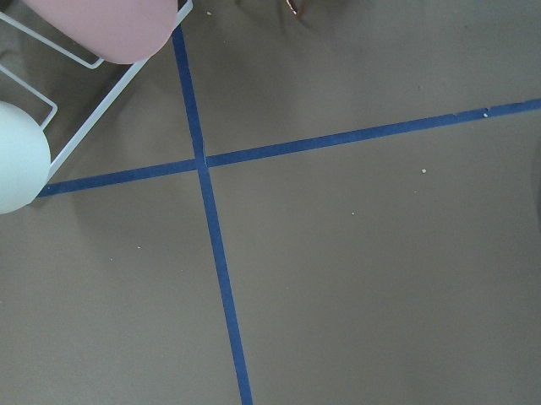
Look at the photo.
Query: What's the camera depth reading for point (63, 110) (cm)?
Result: Depth: 32.6 centimetres.
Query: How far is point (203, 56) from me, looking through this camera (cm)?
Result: 33.3 centimetres from the camera.
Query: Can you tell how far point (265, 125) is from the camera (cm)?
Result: It's roughly 34.0 centimetres from the lens.
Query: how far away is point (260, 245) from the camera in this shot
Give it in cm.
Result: 34.7 centimetres, roughly.
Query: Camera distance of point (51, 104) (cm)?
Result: 32.5 centimetres.
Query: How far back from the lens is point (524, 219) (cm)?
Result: I'd say 36.4 centimetres.
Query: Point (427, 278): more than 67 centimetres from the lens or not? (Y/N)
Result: N
